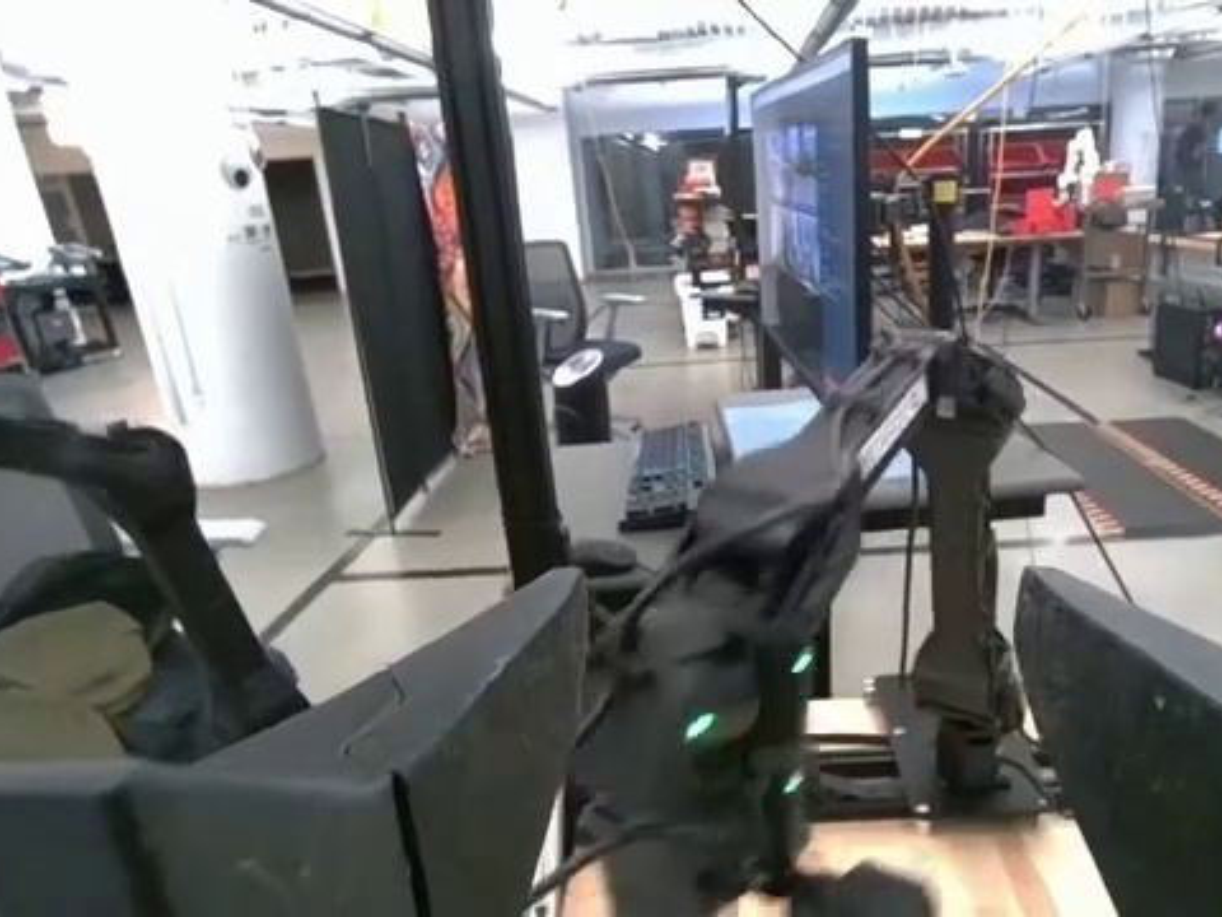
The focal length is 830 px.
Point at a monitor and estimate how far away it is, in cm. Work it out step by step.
Position in the image: (810, 105)
Endpoints: (810, 62), (810, 385)
Size in pixels = 385 - 62 = 323 px
Physical size: about 41.8 cm
Distance = focal length * physical size / size in pixels = 830 * 41.8 / 323 = 107.4 cm
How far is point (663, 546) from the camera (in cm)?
119.3
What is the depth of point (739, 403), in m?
1.561
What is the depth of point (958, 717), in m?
0.734
